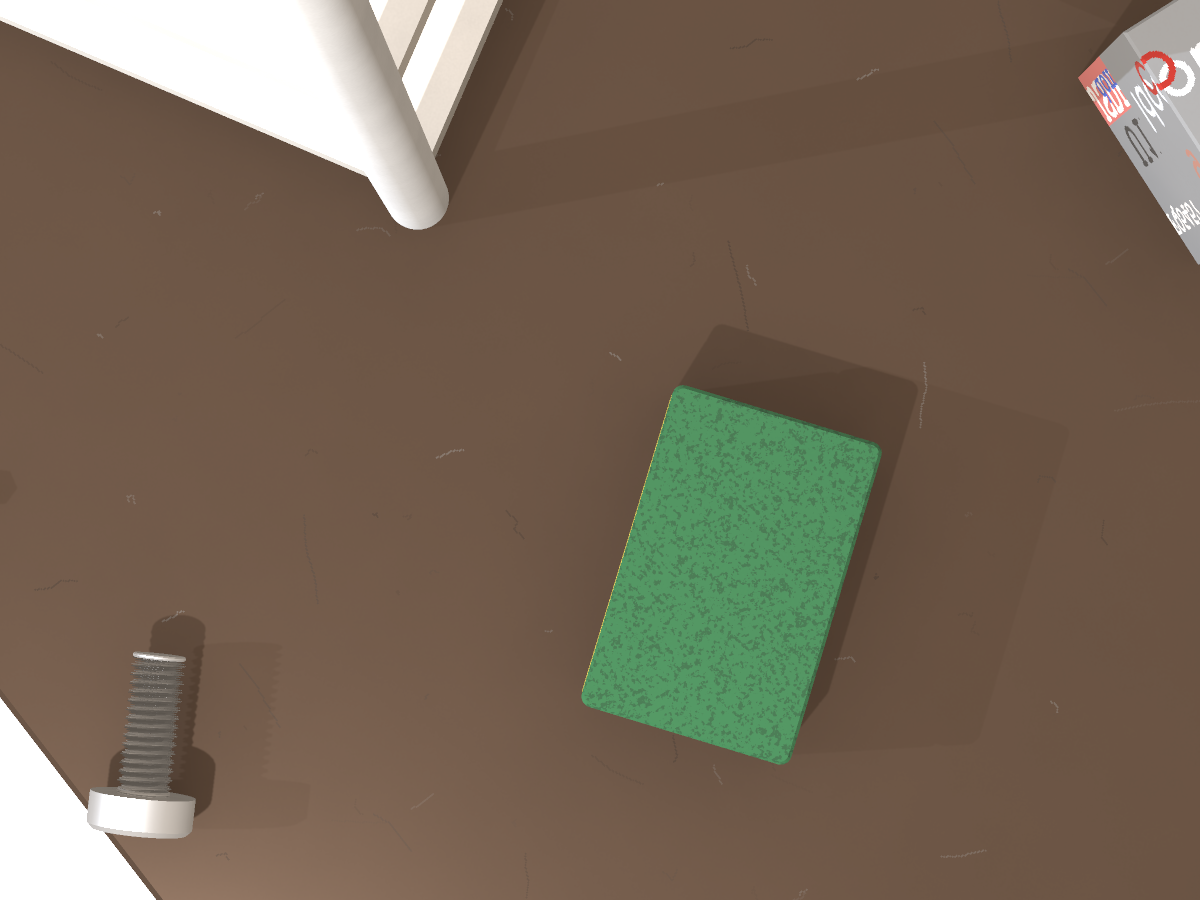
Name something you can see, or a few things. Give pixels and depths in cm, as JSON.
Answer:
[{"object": "sponge", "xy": [731, 574], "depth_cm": 78.2}]

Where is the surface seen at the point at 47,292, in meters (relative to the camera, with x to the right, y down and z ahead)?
(-0.164, -0.047, 0.822)

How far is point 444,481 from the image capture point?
819 millimetres

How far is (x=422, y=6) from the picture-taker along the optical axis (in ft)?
2.218

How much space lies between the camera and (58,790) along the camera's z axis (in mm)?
1432

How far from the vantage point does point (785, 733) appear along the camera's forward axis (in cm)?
78.0

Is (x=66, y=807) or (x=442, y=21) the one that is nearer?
(x=442, y=21)

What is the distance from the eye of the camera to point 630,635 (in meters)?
0.781

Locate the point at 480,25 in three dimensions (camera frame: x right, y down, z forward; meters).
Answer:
(-0.035, -0.125, 0.812)

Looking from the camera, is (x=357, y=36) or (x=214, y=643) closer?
(x=357, y=36)

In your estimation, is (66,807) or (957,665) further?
(66,807)

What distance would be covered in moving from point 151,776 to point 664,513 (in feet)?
0.546

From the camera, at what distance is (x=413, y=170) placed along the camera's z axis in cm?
71.5

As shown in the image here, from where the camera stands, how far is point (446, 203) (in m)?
0.816

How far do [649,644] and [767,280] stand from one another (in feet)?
0.389

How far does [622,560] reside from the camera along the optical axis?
2.568 feet

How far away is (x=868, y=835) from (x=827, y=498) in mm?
106

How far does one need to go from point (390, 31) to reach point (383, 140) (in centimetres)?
3.7
